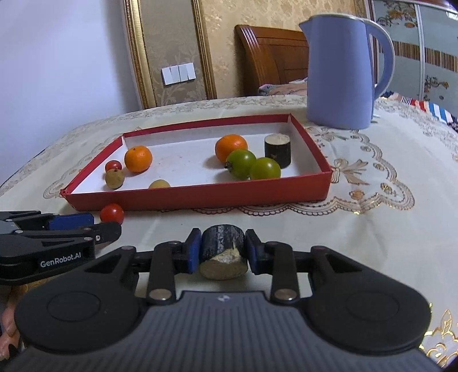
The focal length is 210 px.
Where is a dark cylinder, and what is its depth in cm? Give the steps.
Position in the image: (277, 145)
Endpoints: (264, 151), (290, 150)
Apparent span = sqrt((290 - 264)^2 + (151 - 150)^2) = 26 px
Actual span: about 3.2 cm
Depth = focal length * actual span / apparent span = 210 * 3.2 / 26 = 25.8 cm
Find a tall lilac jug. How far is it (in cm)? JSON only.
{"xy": [342, 93], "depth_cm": 33.0}
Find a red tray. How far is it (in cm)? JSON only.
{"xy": [185, 160], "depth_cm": 31.3}
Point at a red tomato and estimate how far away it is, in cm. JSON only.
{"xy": [112, 212], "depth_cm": 20.1}
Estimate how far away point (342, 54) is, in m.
0.29
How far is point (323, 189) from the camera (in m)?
0.20
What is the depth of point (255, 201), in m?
0.20
